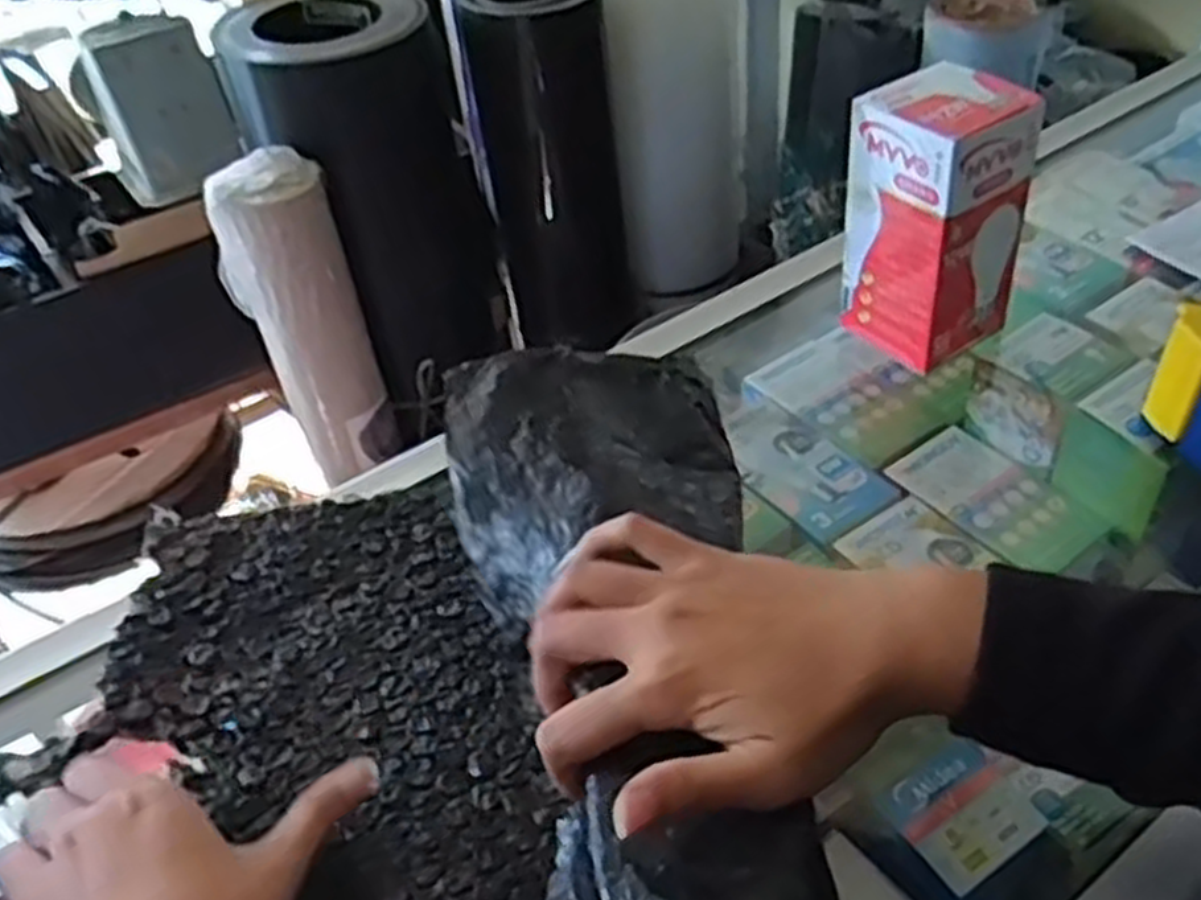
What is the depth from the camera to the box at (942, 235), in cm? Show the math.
Edges: (960, 65), (910, 371)
True size parallel to the image plane ≈ 16.0 cm
Size in the image = √((960 - 910)² + (371 - 65)²) = 310 px
Focal length ≈ 1060 px
Depth = focal length · true size / size in the image = 1060 · 16.0 / 310 = 54.7 cm
